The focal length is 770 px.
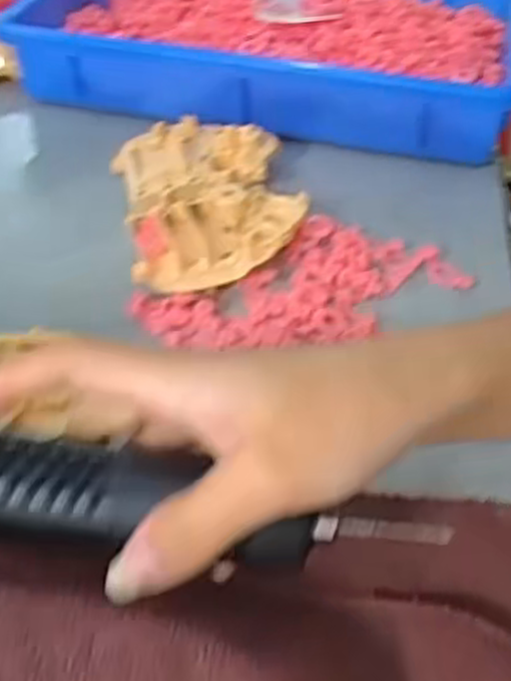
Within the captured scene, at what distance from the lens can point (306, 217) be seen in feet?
1.442

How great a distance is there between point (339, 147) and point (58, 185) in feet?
0.636

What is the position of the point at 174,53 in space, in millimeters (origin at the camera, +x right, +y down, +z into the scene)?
(-53, -190, 495)

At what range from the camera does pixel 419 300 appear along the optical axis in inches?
16.46

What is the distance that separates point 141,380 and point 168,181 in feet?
0.840

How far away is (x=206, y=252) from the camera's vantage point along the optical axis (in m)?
0.424

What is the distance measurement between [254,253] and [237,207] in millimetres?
44

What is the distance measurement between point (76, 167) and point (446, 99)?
25.1cm

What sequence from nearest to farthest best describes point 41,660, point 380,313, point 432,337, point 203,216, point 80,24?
point 41,660 → point 432,337 → point 380,313 → point 203,216 → point 80,24

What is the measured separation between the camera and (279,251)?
41.9 centimetres

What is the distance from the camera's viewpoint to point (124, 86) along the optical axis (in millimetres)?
532

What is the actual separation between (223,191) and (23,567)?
0.251m

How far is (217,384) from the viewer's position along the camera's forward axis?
23.8 cm

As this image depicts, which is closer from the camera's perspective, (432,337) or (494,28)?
(432,337)

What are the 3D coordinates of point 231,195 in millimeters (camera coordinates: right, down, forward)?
(-14, -85, 444)

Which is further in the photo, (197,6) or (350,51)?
(197,6)

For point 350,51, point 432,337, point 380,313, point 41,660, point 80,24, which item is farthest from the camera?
point 80,24

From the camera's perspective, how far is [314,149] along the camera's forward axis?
53.1cm

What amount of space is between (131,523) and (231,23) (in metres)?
0.449

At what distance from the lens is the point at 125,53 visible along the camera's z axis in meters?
0.505

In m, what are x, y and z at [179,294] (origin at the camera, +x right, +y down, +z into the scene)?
(-0.039, -0.025, 0.407)

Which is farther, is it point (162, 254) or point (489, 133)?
point (489, 133)

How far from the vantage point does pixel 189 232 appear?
438 millimetres
